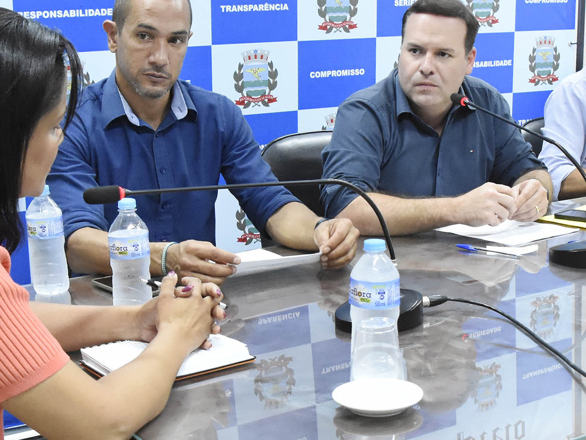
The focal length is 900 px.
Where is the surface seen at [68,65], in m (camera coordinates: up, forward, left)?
(0.21, 1.20, 0.30)

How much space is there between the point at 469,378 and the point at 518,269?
612 mm

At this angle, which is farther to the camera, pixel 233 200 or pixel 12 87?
pixel 233 200

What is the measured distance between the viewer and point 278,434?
1.01m

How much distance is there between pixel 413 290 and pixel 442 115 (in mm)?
1160

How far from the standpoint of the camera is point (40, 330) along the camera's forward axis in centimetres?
103

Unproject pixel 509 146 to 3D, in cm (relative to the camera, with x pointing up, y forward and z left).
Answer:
(21, 264, -63)

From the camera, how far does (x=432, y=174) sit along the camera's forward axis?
253cm

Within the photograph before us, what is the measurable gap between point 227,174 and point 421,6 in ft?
2.34

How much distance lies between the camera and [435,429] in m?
1.01

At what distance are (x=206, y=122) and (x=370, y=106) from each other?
0.45 m

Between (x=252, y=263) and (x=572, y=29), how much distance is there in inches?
112

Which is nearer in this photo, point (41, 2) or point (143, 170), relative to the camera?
point (143, 170)

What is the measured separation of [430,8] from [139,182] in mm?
924

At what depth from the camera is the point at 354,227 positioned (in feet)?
6.05

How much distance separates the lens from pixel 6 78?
3.59ft

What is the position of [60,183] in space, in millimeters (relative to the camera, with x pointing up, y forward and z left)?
(86, 2125, 553)

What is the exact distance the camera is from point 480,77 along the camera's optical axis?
3.89 metres

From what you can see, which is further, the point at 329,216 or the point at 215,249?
the point at 329,216

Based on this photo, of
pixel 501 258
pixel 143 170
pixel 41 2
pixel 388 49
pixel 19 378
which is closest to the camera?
pixel 19 378

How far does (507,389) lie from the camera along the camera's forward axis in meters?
1.12

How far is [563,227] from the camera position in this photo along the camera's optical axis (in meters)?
2.08

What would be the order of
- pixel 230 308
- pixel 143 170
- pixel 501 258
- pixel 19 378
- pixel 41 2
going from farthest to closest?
pixel 41 2, pixel 143 170, pixel 501 258, pixel 230 308, pixel 19 378
